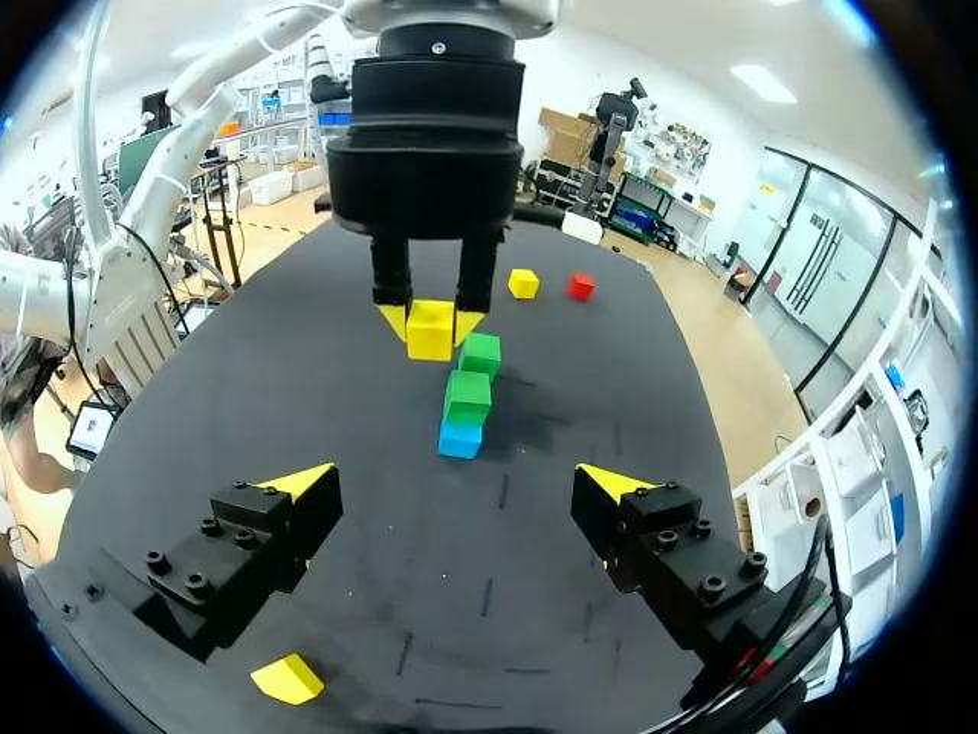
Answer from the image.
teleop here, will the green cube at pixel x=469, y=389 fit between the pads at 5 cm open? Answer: yes
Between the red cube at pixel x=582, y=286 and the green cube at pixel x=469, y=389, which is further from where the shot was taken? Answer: red cube
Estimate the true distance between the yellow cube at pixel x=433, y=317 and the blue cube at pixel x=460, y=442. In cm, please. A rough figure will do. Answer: 10
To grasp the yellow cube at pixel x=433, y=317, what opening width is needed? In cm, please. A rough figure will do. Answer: 3
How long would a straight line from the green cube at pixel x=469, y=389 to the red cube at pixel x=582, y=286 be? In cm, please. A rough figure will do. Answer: 32
